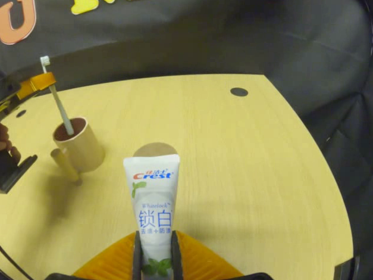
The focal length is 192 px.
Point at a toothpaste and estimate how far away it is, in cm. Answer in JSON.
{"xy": [154, 214], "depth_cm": 13.0}
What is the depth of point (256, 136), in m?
0.367
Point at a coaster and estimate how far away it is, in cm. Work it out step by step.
Position in the image: (154, 150)
Edges: (138, 149), (175, 149)
Apparent span = 175 - 138 = 37 px
Physical span ~ 7.2 cm
Depth = focal length * physical span / apparent span = 192 * 7.2 / 37 = 37.4 cm
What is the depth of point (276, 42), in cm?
45.3
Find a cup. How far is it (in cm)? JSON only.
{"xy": [79, 144], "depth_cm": 29.6}
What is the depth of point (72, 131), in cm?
31.0
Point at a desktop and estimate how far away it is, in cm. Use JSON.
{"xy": [243, 179], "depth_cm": 29.7}
